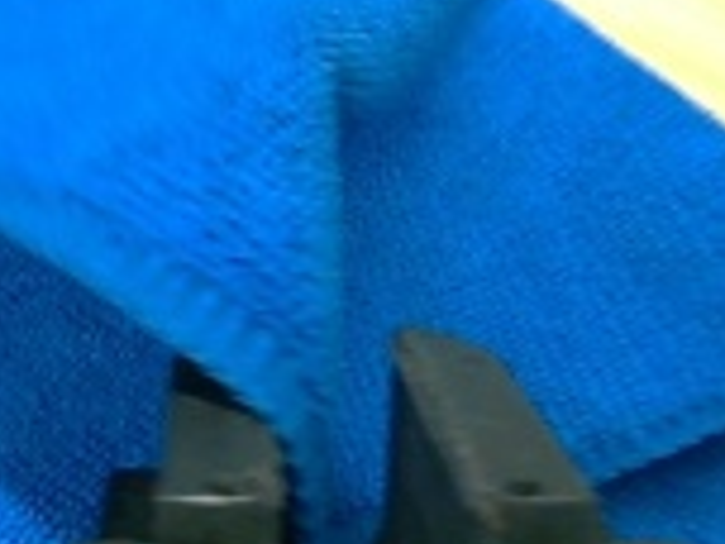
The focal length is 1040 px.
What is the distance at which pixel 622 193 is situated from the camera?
13.8 cm

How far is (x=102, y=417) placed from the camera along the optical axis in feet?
0.405

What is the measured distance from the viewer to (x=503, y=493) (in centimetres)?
7.4

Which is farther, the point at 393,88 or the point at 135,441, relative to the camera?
the point at 393,88

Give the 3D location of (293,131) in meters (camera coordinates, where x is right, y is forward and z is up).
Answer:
(-0.008, 0.120, 0.016)

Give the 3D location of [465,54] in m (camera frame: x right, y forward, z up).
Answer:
(0.015, 0.162, 0.032)

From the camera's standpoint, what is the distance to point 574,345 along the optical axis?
0.123 m

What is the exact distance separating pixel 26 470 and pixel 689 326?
7.8 cm

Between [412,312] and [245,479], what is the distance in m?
0.056

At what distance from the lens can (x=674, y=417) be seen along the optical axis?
111 mm

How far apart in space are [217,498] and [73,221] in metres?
0.042

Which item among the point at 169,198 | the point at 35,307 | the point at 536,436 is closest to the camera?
the point at 536,436

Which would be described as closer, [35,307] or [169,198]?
[169,198]

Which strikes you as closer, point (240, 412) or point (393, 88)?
point (240, 412)

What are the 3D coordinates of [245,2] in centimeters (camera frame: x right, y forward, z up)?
(-1.8, 15.3, 3.9)

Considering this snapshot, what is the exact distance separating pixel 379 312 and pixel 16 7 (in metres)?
0.080

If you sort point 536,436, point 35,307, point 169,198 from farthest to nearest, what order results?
1. point 35,307
2. point 169,198
3. point 536,436

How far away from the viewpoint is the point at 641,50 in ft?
0.589

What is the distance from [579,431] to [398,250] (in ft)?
0.122

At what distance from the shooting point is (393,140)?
151 millimetres

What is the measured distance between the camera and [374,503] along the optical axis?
11.0 cm

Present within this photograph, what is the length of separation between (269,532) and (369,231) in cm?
7.0

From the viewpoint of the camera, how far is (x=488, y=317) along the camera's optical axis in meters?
0.129
